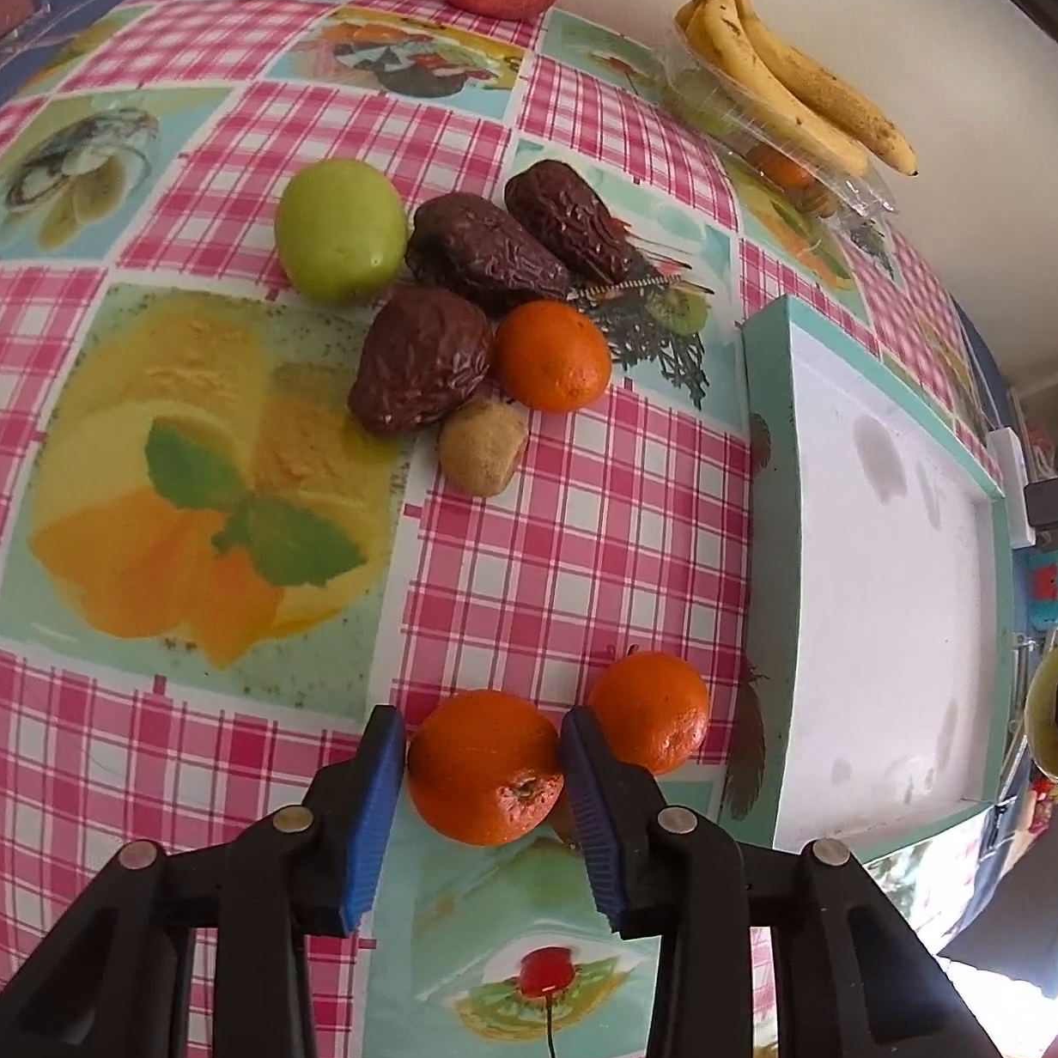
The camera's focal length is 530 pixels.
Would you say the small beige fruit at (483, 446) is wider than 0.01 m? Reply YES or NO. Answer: YES
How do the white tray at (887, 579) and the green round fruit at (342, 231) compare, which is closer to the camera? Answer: green round fruit
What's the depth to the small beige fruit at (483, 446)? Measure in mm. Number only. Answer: 128
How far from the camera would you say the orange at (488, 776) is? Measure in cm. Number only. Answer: 10.5
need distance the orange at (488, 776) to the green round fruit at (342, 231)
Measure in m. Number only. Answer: 0.138
